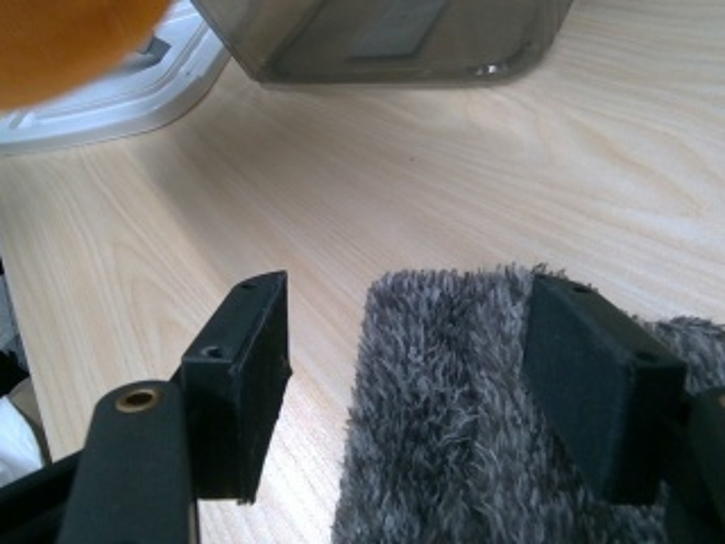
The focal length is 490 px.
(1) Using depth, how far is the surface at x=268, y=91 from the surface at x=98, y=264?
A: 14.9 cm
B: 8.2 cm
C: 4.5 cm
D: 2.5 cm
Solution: A: 14.9 cm
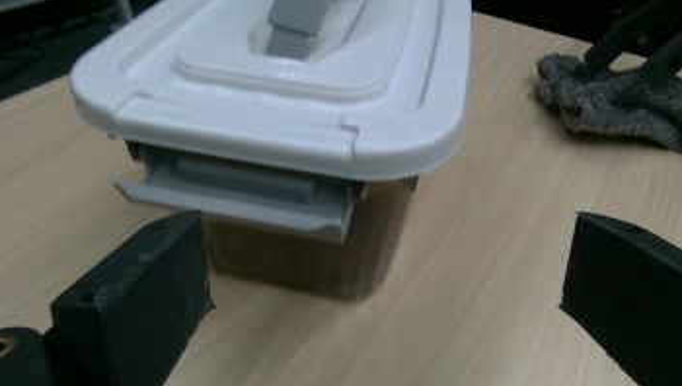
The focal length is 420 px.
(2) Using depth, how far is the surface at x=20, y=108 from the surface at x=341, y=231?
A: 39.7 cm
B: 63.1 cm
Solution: A: 39.7 cm
